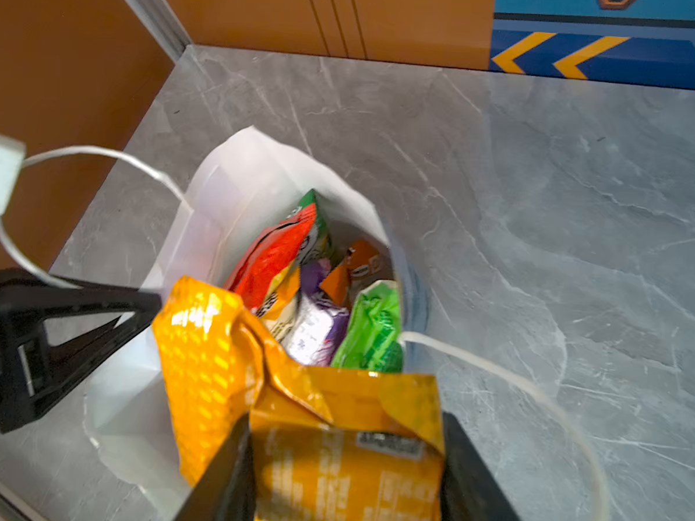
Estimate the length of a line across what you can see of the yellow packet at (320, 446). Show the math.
True span ≈ 7.2 cm
Edges: (166, 383), (439, 496)
Apparent span = √((439 - 166)² + (496 - 383)²) = 295 px
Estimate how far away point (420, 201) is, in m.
0.52
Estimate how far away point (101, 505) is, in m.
0.46
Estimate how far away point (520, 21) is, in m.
0.52
